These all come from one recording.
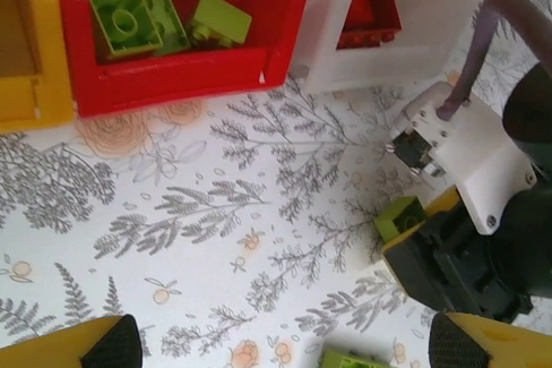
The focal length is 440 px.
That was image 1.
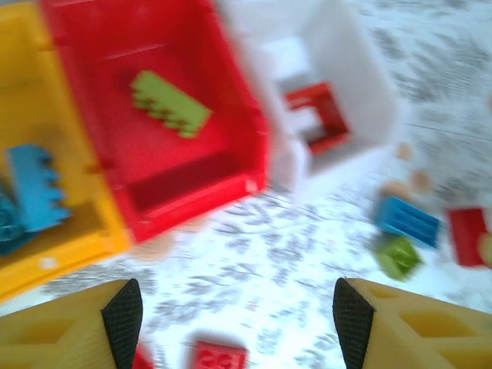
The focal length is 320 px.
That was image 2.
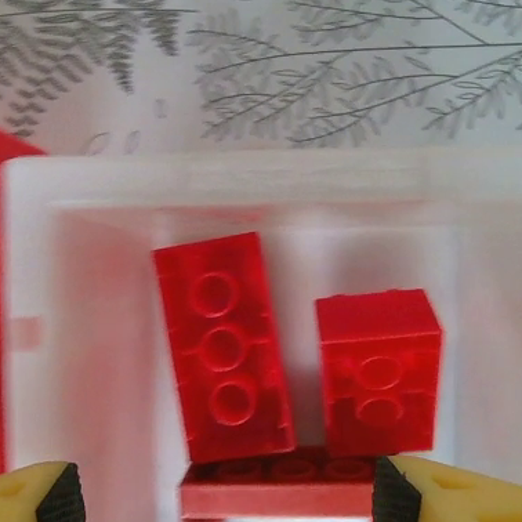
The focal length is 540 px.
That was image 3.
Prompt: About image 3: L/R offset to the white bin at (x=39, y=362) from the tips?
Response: Left 37 millimetres.

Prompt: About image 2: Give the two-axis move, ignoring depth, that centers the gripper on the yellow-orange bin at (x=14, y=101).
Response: Left 186 millimetres, then up 11 millimetres.

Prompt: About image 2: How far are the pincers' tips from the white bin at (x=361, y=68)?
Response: 267 millimetres.

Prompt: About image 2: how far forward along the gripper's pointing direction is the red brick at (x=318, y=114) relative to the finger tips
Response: 261 millimetres.

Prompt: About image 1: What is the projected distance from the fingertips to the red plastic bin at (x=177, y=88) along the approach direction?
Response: 162 millimetres.

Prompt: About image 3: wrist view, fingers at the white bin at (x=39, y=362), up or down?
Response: Up.

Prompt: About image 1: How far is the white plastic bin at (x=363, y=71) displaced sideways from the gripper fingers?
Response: Right 55 millimetres.

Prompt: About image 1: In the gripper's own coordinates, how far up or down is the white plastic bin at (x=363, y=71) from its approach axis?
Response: Up 6 millimetres.

